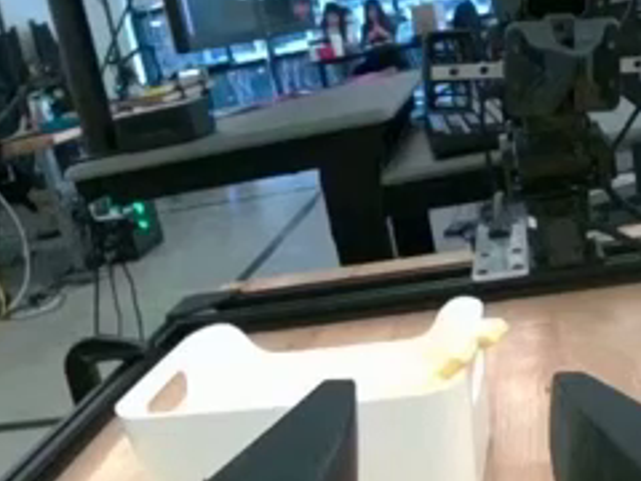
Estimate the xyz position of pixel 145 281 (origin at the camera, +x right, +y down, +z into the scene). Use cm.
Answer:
(-81.4, 19.5, 410.2)

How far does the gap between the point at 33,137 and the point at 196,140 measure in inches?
153.59

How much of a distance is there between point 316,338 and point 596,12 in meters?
0.35

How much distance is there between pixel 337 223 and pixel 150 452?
2.303 feet

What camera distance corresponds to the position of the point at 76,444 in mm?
626

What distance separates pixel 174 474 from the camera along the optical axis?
45.9cm

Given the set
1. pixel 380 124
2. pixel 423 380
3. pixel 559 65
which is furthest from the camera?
pixel 380 124

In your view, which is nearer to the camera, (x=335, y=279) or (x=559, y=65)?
(x=559, y=65)

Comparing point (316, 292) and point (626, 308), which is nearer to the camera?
point (626, 308)

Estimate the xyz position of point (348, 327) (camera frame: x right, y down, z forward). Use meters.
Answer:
(0.025, 0.076, 0.756)

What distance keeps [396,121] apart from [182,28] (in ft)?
1.11

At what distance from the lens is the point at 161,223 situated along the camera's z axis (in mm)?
5226

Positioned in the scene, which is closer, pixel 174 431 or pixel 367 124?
pixel 174 431

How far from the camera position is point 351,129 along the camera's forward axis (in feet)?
3.62

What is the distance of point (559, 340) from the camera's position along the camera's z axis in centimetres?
63.2

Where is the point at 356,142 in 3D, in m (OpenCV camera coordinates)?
(0.047, -0.124, 1.109)

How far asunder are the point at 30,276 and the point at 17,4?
1913 millimetres

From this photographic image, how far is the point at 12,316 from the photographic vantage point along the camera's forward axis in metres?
4.41

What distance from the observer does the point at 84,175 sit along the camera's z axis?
120.9cm

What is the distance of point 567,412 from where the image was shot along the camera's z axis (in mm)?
95

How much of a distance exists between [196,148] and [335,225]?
0.707 feet

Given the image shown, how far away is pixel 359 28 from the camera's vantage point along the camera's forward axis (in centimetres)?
469.2

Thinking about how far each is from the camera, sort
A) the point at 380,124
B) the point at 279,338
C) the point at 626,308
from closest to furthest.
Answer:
the point at 626,308
the point at 279,338
the point at 380,124
